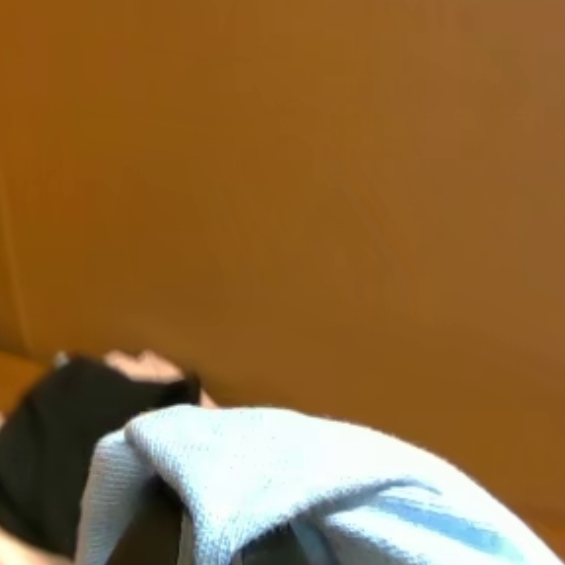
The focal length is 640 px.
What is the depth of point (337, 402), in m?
0.79
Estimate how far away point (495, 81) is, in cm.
50.9
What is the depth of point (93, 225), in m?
0.74
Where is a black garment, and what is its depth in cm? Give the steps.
Position in the image: (83, 400)
Edges: (6, 528), (127, 378)
Size in pixels = √((127 - 6)² + (528 - 378)²) = 193 px
True size ≈ 20.3 cm
Depth = focal length · true size / size in pixels = 640 · 20.3 / 193 = 67.3 cm
